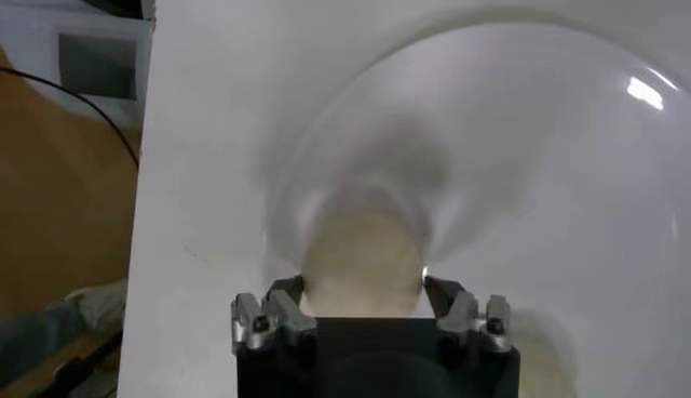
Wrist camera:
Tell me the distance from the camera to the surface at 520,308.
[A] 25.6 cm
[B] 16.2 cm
A

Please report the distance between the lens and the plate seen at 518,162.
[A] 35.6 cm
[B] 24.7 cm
B

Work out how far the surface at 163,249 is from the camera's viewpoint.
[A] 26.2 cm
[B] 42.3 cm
A

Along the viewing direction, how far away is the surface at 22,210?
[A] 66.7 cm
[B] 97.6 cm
B

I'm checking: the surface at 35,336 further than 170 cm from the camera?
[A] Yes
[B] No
B

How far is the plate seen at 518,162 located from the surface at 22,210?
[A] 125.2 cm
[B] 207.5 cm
A

